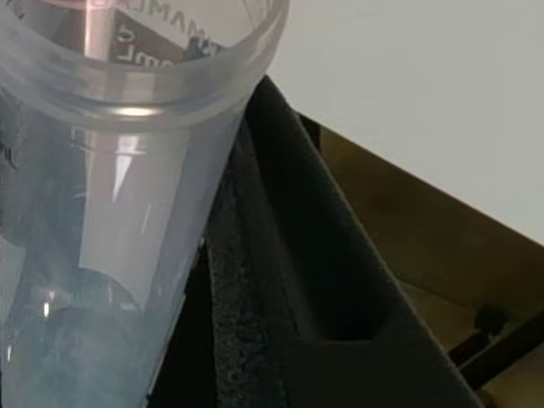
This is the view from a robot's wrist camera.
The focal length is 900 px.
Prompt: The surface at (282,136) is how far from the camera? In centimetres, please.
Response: 10.9 centimetres

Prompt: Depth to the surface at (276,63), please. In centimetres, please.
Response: 36.2 centimetres

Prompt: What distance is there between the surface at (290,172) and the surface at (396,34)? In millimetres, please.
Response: 225 millimetres

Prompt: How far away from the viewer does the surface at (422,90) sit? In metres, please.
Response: 0.339 metres

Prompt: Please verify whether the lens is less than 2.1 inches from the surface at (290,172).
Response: Nope

